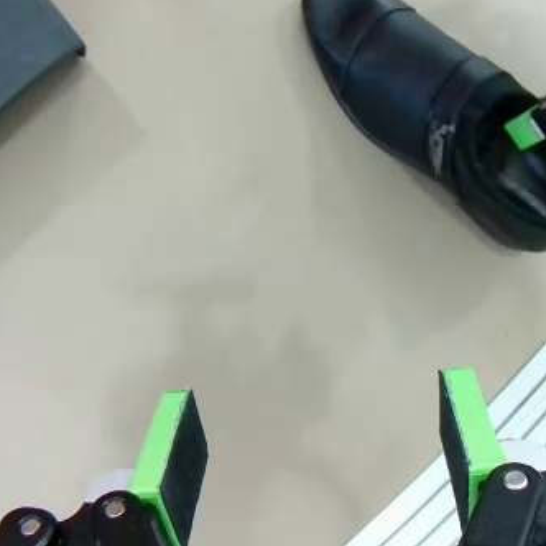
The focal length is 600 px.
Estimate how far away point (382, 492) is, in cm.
42.5
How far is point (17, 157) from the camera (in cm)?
40.1
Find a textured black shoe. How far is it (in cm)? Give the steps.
Position in the image: (430, 101)
Edge pixels: (402, 161), (483, 59)
Apparent size = √((483 − 402)² + (161 − 59)²) = 130 px
Actual size ≈ 9.5 cm
Depth = focal length × actual size / apparent size = 600 × 9.5 / 130 = 43.8 cm
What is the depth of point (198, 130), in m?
0.431
